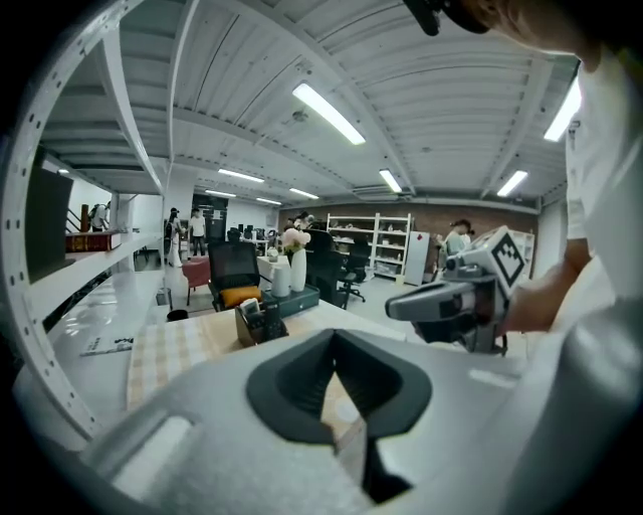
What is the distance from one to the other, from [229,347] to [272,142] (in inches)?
130.25

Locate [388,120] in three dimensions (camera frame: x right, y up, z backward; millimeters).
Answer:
(861, 1962, -1687)

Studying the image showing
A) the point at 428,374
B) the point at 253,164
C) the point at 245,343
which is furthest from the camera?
the point at 253,164

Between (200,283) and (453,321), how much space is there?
2669 mm

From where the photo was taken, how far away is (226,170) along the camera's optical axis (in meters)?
2.905

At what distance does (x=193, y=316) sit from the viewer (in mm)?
1454

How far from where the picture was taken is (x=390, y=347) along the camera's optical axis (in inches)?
2.88

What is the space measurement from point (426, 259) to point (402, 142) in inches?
122.58

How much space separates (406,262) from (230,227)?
574.1cm

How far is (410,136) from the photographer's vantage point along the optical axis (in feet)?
6.292

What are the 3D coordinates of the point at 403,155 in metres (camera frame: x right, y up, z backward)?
(1.471, 1.974, -2.511)

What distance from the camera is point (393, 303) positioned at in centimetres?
16.6

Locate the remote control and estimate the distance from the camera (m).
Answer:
(269,317), 0.371 m

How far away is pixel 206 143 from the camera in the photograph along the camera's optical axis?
220.5 centimetres

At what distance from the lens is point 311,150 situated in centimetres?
277.4

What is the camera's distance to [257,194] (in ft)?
16.637

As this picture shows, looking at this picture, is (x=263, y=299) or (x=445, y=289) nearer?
(x=445, y=289)

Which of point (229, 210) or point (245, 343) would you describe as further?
point (229, 210)
